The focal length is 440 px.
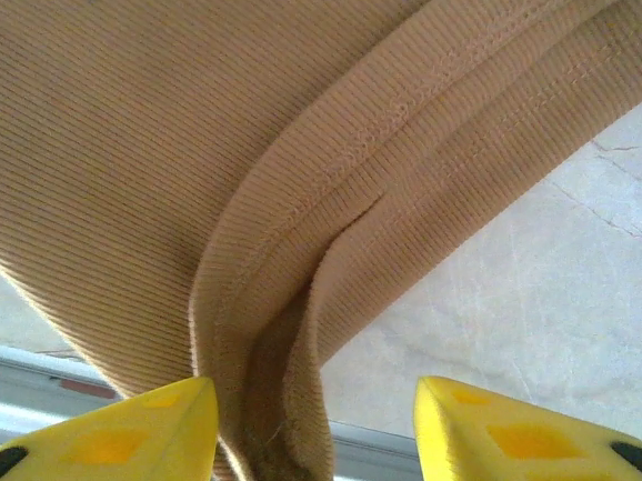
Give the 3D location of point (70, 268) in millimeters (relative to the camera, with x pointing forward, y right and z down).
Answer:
(104, -61, 7)

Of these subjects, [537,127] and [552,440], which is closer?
[552,440]

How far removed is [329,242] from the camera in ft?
0.373

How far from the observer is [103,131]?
10.5 centimetres

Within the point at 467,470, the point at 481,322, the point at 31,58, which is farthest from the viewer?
the point at 481,322

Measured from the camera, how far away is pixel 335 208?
111 mm

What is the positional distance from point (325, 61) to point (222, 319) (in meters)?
0.069

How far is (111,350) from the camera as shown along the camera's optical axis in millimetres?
107

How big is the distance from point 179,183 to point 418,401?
0.077 metres

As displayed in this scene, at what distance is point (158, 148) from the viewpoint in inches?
4.25

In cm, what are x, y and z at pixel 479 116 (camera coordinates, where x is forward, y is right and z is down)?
(11.2, 4.1, -3.2)

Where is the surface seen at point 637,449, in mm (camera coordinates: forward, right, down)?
(63, 44, 29)

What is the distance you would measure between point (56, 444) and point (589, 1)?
14.1 cm

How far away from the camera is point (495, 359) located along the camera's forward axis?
0.147 m

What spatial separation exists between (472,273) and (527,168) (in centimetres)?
3.5

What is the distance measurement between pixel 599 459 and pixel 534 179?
0.077 metres

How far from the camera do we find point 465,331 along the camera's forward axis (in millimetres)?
142

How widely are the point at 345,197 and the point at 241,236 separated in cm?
2.8

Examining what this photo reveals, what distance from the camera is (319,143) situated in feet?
0.341

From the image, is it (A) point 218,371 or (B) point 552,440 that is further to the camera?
(A) point 218,371

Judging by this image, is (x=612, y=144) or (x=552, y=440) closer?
(x=552, y=440)

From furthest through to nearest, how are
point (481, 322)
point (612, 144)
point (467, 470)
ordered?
point (481, 322), point (612, 144), point (467, 470)

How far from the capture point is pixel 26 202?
0.331ft
